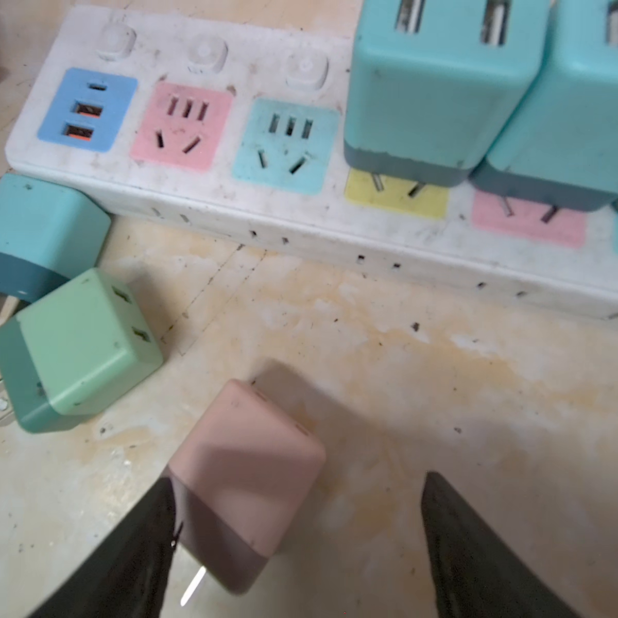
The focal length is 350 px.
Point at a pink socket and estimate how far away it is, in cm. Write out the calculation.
Location: (181, 124)
Edge pixels: (168, 165), (195, 87)
Size in the image = sqrt((195 - 168)^2 + (165 - 87)^2) = 83 px
Physical size ≈ 3.3 cm
Distance from the camera = focal length * physical size / size in the image = 350 * 3.3 / 83 = 13.9 cm
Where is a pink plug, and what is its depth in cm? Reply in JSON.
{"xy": [245, 482], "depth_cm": 10.2}
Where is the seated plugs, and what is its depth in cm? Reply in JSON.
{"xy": [544, 96], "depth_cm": 8.2}
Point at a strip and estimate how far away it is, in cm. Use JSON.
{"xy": [276, 215], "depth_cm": 12.4}
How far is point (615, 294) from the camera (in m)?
0.109
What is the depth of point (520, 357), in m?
0.131
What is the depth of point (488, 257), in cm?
11.4
